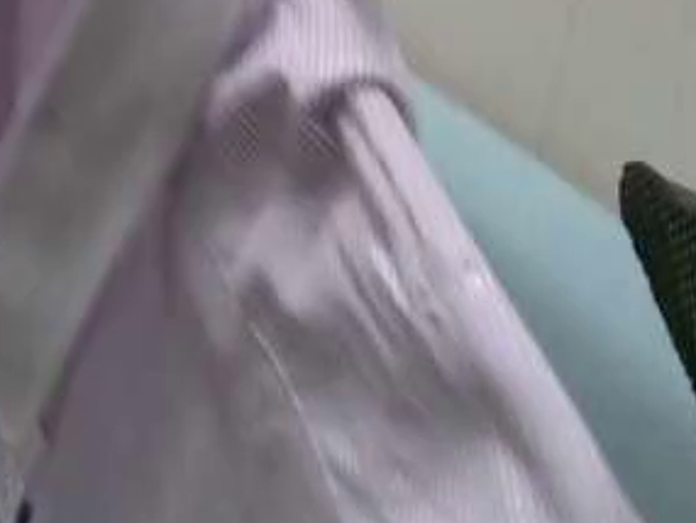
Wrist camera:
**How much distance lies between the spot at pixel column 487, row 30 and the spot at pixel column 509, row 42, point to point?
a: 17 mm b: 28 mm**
b

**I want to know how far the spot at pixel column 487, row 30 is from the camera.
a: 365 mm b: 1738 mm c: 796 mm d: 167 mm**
c

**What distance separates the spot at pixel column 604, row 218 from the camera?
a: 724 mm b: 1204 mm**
a

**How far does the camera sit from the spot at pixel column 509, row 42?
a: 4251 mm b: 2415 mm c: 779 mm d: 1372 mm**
c

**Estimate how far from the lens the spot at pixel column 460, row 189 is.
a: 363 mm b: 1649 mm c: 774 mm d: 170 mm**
c

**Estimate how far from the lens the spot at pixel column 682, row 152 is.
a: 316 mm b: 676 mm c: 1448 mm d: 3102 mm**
b

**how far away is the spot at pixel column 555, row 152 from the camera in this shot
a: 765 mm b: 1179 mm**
a

